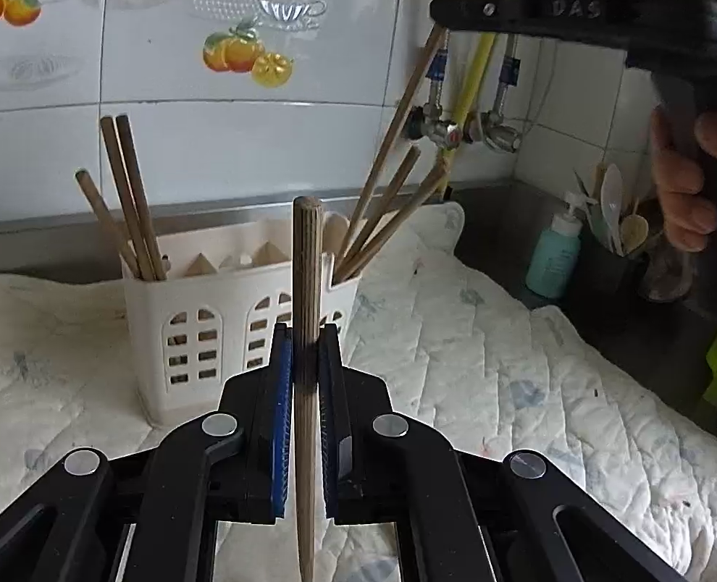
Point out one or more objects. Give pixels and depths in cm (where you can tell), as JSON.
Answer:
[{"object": "spoon holder", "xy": [610, 262], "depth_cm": 55.7}, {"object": "white utensil caddy", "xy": [195, 336], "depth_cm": 29.6}, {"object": "wooden chopstick", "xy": [305, 263], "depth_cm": 11.5}, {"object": "soap bottle", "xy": [554, 256], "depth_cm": 61.8}, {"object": "long slanted chopstick", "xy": [408, 96]}]

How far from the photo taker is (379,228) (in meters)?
0.34

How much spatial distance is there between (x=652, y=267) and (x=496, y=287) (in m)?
0.30

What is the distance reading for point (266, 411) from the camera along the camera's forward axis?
8.8cm

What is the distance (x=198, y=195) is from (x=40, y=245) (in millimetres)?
175

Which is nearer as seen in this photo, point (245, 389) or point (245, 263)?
point (245, 389)

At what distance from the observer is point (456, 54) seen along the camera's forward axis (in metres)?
0.54

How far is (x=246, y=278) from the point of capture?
0.29 metres

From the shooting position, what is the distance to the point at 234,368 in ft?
1.09

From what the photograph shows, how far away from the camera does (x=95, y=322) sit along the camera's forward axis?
0.39 meters

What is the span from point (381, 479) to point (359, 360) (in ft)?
1.25

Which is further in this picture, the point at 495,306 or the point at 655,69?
the point at 495,306

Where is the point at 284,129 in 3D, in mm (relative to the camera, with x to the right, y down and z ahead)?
(-79, -175, 459)

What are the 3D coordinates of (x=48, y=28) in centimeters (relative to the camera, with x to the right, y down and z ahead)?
(-26.2, -21.7, 26.3)

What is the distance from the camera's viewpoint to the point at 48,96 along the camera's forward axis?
0.30m

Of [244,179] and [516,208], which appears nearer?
[244,179]

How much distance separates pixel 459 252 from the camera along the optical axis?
2.330 feet

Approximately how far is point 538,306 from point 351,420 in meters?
0.59
